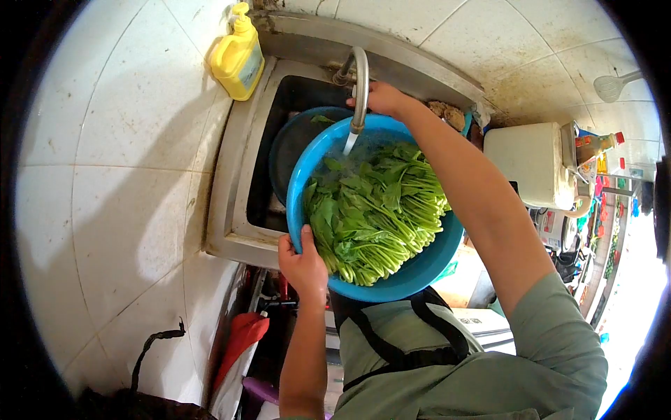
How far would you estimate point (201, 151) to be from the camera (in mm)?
372

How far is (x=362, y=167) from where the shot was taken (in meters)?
0.451

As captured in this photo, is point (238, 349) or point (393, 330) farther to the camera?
point (238, 349)

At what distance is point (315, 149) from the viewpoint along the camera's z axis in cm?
40.3

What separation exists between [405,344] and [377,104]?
45.0cm

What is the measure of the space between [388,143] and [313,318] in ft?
1.288

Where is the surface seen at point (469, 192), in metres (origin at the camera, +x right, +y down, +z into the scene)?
(0.170, -0.025, 0.254)

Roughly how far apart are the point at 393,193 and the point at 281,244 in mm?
229

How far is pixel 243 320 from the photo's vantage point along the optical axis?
0.754m

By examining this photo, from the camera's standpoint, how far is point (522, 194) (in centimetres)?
44.5

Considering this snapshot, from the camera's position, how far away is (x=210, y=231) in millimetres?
468

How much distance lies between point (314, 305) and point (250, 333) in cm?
53.9

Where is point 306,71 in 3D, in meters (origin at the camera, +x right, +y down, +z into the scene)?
(-0.096, -0.363, 0.470)

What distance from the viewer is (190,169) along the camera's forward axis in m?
0.345

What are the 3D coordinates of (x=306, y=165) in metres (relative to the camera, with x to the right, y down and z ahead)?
(-0.069, -0.086, 0.400)

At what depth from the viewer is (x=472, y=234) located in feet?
0.860

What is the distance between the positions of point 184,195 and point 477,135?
0.816 metres

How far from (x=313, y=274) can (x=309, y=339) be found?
13.1cm

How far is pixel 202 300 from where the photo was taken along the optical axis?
0.501 metres
